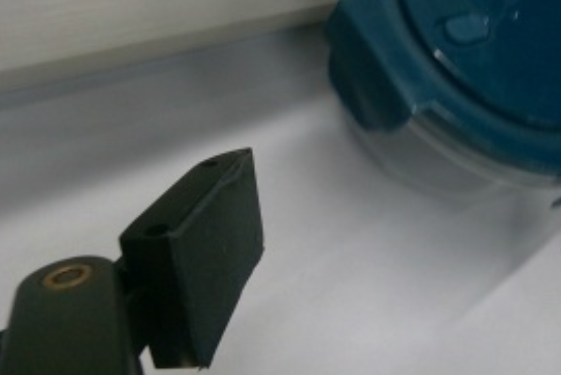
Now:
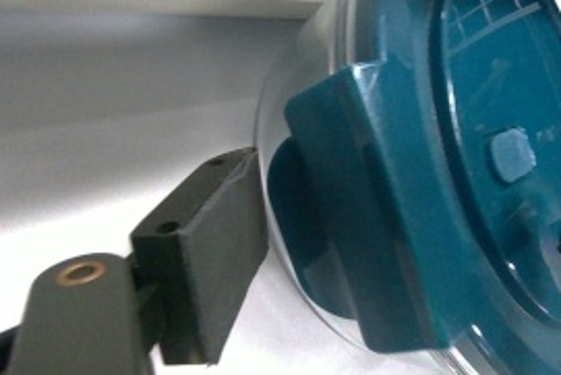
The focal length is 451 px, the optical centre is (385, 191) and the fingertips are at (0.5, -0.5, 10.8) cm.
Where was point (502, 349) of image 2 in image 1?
[473, 127]
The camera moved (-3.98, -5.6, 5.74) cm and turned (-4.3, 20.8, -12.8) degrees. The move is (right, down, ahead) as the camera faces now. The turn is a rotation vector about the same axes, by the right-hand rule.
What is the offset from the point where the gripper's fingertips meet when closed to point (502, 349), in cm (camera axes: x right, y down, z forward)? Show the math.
Match in image 1: (473, 127)
Lens distortion: small
Without the rotation = (473, 127) rotated by (4.3, -20.8, 12.8) degrees = (325, 96)
Shift in y = 96 − 349 = -253 px
Pixels from centre = 96 − 191 = -95 px
Depth = (focal length × move down − pixels from centre × move ahead) ÷ shift = (451 × (-5.6) − (-95) × 5.74) ÷ (-253) = (-2525.6 − (-545.3)) ÷ (-253) = -1980.3 ÷ (-253) = 7.8 cm
Right of the camera = (x − centre x) × depth ÷ focal length = (502 − 385) × 7.8 ÷ 451 = 2.0 cm
Down from the camera = (y − centre y) × depth ÷ focal length = (349 − 191) × 7.8 ÷ 451 = 2.7 cm
Offset = (right, down, depth) − fingertips = (2.0, 2.7, 7.8) − (0.5, -0.5, 10.8) = (1.5, 3.2, -3.0) cm
Between the fingers? no
